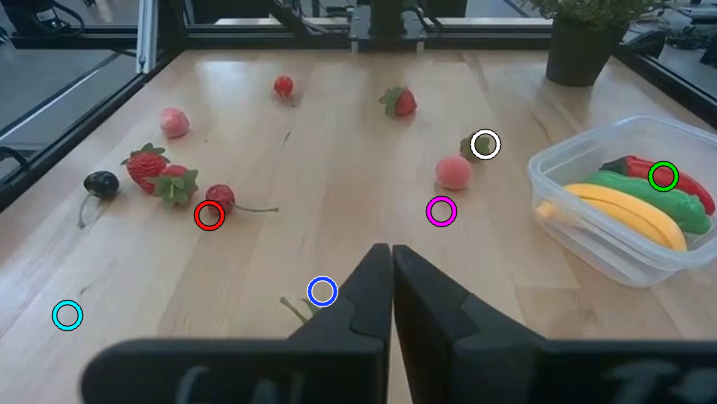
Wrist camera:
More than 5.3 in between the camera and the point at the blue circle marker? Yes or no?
yes
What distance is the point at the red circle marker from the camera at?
12.5 in
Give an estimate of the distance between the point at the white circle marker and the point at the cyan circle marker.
14.3 in
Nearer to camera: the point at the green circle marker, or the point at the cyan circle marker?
the point at the cyan circle marker
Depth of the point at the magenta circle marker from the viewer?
12.6 in
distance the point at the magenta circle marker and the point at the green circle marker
7.3 in
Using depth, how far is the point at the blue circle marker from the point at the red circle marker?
5.1 in
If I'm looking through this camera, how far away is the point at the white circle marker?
14.4 in
